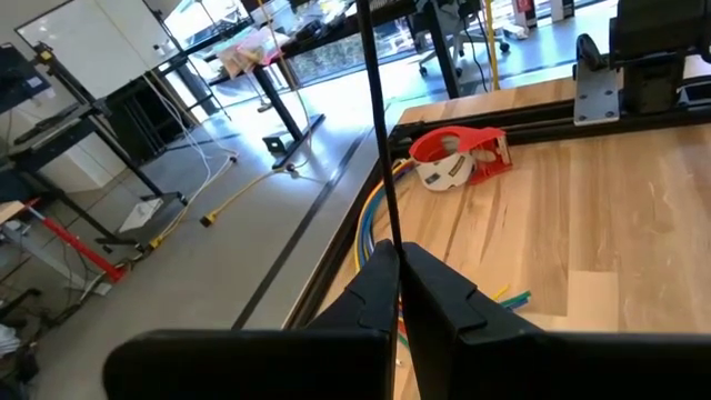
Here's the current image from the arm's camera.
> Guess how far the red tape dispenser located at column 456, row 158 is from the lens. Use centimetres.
About 48.8 cm.
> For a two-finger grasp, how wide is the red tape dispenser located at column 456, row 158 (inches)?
3.3 in, roughly.
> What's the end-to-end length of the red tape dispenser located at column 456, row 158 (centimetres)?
12.3 cm or so.
